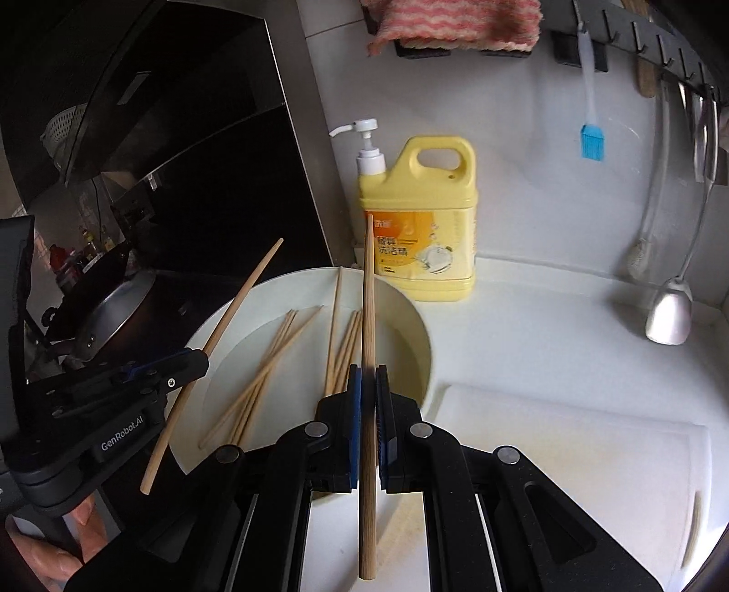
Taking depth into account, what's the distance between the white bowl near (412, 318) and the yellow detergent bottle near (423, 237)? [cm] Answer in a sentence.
As the crow flies, the white bowl near (412, 318) to the yellow detergent bottle near (423, 237) is 10.1 cm.
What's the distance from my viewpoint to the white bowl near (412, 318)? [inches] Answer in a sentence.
In camera coordinates, the white bowl near (412, 318) has a depth of 11.1 in.
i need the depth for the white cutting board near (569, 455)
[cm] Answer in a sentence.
The depth of the white cutting board near (569, 455) is 18.4 cm.
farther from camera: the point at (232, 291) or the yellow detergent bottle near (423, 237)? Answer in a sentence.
Of the point at (232, 291) and the yellow detergent bottle near (423, 237), the one farther from the camera is the point at (232, 291).
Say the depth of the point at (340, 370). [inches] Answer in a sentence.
Along the camera's viewing axis, the point at (340, 370) is 11.7 in out.
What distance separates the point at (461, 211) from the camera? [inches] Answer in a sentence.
The distance between the lens and the point at (461, 211) is 11.1 in.
